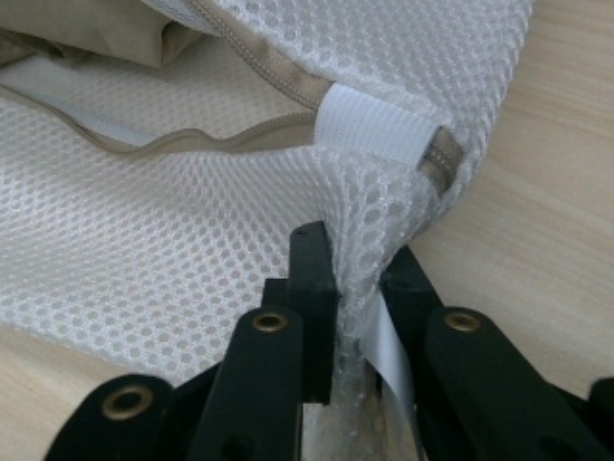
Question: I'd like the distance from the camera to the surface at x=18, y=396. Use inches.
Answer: Around 5.0in

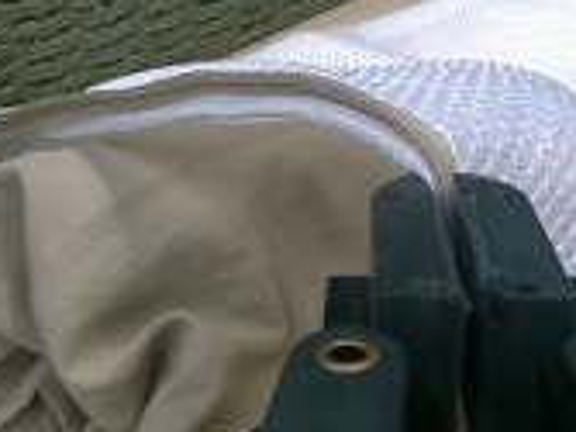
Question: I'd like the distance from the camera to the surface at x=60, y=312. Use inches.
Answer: Around 6.7in

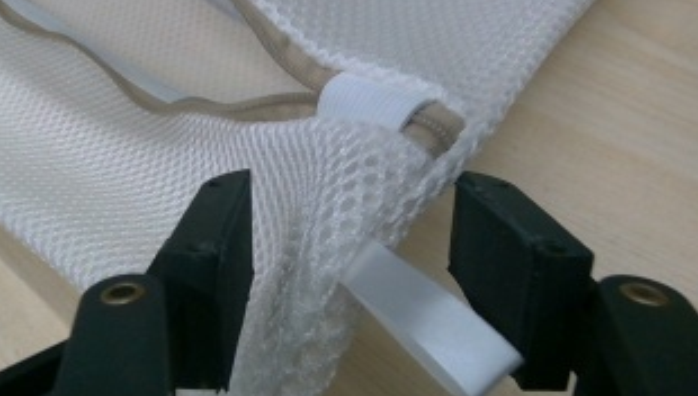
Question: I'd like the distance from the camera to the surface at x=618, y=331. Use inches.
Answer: Around 2.5in

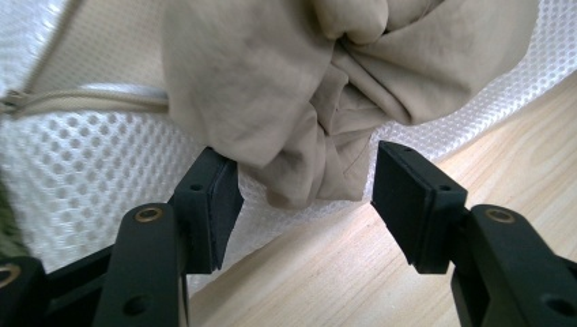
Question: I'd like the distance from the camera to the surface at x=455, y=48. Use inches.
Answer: Around 3.2in

